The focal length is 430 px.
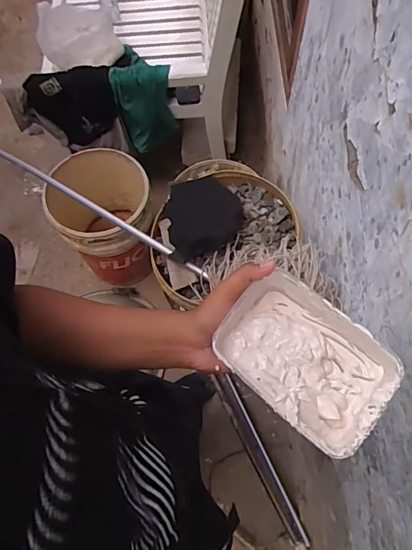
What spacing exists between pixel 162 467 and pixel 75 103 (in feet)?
4.289

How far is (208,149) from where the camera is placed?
1.867 meters

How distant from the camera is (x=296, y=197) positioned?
114.1 cm

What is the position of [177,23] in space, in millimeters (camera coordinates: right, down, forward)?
(-115, -1009, 1718)

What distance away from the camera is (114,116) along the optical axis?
1472 millimetres

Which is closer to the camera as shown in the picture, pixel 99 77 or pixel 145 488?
pixel 145 488

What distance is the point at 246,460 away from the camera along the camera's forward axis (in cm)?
138.3

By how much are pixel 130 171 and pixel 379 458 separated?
1104 millimetres

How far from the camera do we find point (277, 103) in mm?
1450

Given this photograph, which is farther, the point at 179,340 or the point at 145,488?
the point at 179,340

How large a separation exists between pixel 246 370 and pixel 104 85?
1.248 m

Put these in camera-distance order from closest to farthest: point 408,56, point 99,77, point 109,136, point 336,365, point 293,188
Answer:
point 336,365 → point 408,56 → point 293,188 → point 99,77 → point 109,136

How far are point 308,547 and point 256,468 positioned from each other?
0.822 ft

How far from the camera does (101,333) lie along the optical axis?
459mm

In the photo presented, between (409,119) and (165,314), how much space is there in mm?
375

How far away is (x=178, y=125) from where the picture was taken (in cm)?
154.1

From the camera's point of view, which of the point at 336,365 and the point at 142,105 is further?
the point at 142,105

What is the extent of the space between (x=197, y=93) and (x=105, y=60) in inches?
15.96

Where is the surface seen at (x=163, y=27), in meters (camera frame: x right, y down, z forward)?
(-0.170, -0.999, 1.730)

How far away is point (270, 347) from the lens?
1.450 ft

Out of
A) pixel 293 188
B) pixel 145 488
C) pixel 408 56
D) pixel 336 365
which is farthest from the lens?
pixel 293 188

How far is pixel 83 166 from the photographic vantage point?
55.93 inches

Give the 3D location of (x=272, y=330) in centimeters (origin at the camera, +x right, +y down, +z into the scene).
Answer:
(7.0, 5.7, 44.7)
